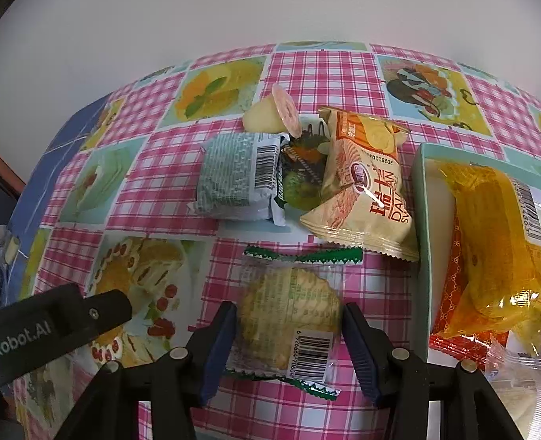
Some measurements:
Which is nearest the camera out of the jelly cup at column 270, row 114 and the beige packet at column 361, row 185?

The beige packet

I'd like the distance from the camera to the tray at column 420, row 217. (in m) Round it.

About 0.11 m

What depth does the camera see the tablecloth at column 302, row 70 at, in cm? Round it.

About 23 cm

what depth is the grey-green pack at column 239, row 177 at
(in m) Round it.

About 0.14 m

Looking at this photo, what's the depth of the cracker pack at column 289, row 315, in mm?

About 100 mm

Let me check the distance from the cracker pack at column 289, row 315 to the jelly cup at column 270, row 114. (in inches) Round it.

About 5 in

